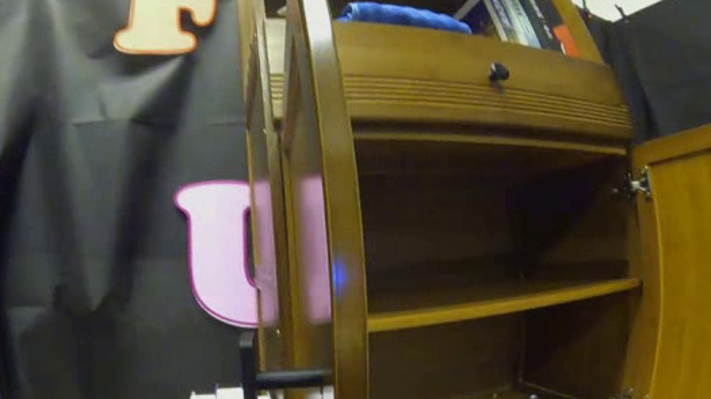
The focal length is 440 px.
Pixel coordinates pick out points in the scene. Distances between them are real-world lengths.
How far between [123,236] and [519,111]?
0.653 m

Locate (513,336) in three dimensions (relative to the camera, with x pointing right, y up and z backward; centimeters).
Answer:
(36.5, -32.1, -87.1)

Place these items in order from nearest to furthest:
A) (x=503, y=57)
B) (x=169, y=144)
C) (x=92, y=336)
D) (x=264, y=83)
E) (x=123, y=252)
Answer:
(x=264, y=83)
(x=503, y=57)
(x=92, y=336)
(x=123, y=252)
(x=169, y=144)

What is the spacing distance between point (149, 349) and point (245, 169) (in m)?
0.422

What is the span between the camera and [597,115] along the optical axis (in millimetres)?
552

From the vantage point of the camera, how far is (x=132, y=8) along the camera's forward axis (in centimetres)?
73.3

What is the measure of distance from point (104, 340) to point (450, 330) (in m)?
0.659

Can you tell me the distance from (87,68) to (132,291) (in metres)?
0.498

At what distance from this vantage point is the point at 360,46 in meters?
0.463

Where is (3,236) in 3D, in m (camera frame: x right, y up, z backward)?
(-0.499, -0.047, -0.469)

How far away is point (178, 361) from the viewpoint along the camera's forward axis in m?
0.680

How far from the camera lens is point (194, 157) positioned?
2.503ft

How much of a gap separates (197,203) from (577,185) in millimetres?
693

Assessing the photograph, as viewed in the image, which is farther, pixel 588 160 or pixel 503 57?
pixel 588 160

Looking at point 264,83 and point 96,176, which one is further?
point 96,176

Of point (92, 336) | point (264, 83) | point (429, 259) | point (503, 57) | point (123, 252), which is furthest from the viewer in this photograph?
point (429, 259)

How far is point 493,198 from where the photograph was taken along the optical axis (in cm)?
88.5

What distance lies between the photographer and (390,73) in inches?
18.20

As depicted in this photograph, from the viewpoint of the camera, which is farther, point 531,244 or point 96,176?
point 531,244

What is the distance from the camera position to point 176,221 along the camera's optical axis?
72.9 centimetres

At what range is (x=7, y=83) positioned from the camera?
1.607 feet

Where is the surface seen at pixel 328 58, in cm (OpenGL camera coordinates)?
(-1.1, 8.5, -22.0)

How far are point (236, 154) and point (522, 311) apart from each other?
70.3cm
